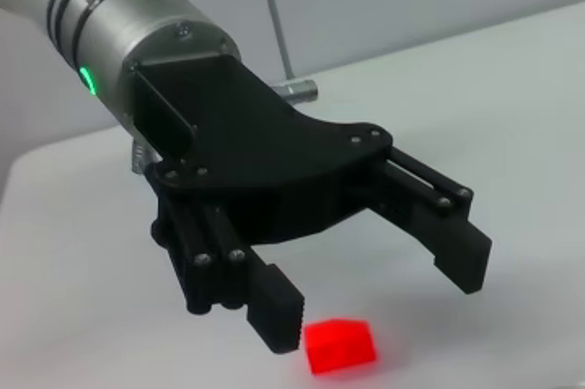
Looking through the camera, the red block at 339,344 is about 46.7 cm away.
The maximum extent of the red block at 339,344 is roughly 3.3 cm.
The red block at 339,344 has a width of 2.3 cm.
